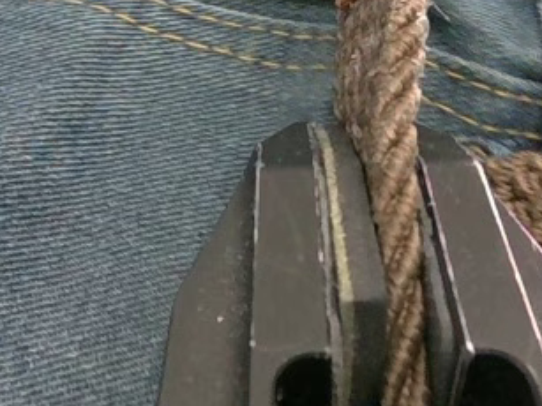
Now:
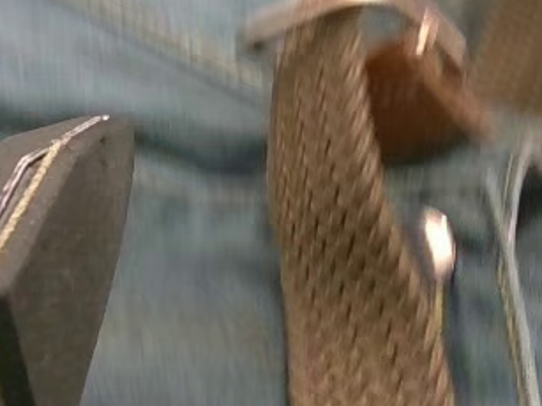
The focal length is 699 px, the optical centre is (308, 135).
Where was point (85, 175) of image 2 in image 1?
on the gripper
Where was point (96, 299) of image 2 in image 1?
on the gripper
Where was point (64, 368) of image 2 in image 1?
on the gripper
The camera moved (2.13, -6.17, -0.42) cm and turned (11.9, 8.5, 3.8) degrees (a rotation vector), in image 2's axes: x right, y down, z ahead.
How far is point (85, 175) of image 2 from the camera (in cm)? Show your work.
In image 1: it moves with the camera, so can't triangulate
Estimated depth ≈ 8.1 cm
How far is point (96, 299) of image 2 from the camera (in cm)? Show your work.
In image 1: it moves with the camera, so can't triangulate
Estimated depth ≈ 8.6 cm
